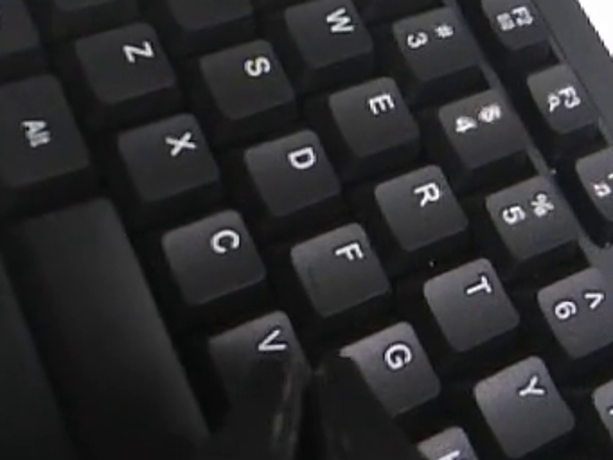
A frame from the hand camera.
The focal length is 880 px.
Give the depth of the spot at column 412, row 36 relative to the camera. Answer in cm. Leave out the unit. 16.9
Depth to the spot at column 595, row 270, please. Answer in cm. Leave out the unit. 16.0
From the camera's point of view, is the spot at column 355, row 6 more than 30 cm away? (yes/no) no
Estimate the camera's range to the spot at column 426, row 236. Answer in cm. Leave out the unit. 15.5
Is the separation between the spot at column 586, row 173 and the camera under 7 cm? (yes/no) no
